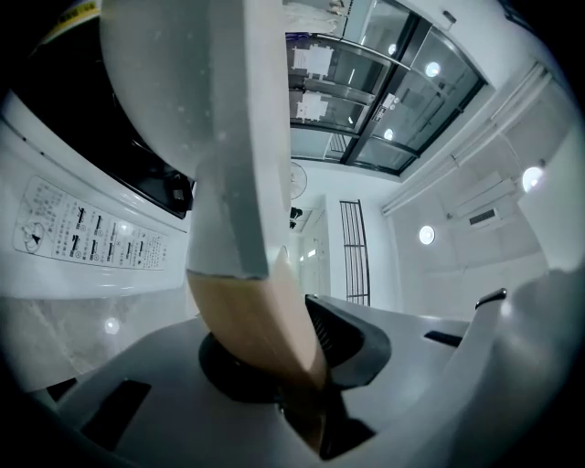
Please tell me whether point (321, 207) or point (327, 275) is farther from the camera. Point (321, 207)
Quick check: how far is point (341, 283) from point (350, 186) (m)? About 2.83 m
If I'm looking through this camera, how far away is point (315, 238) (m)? About 5.31 m
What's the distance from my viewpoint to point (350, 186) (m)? About 3.74 m
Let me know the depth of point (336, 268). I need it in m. About 3.72 m
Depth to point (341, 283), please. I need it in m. About 3.61 m
